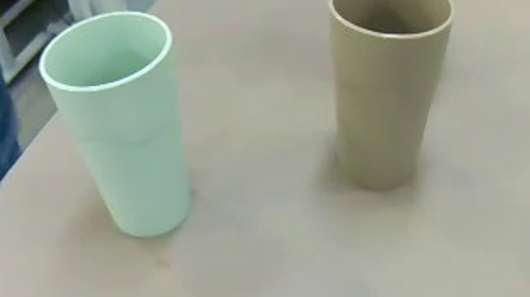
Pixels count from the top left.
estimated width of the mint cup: 7.4 cm
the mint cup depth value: 38.1 cm
